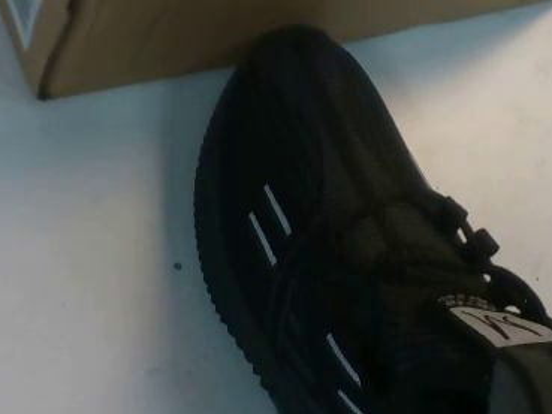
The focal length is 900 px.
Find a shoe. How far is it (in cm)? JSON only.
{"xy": [355, 286], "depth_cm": 33.1}
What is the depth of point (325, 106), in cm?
36.9
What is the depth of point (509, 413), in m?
0.097
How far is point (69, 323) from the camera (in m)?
0.361
